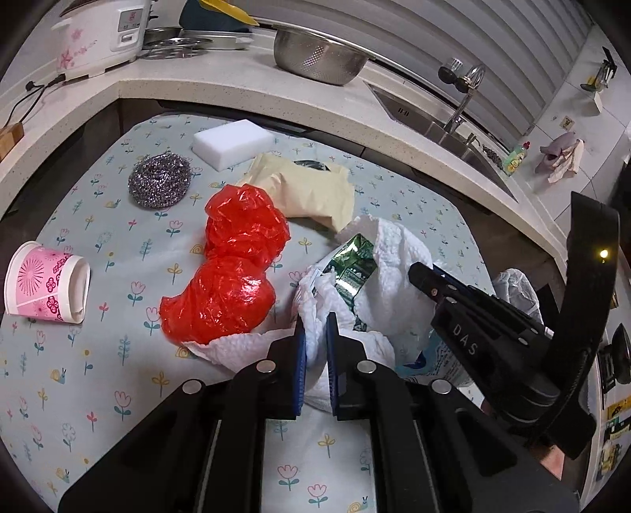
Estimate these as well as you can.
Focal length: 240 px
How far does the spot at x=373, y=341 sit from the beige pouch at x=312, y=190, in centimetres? roughly 17.3 centimeters
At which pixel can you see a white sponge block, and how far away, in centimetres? x=233, y=142, 27.9 centimeters
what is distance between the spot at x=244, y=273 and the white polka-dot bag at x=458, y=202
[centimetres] There isn't a white polka-dot bag in this view.
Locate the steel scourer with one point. x=160, y=182
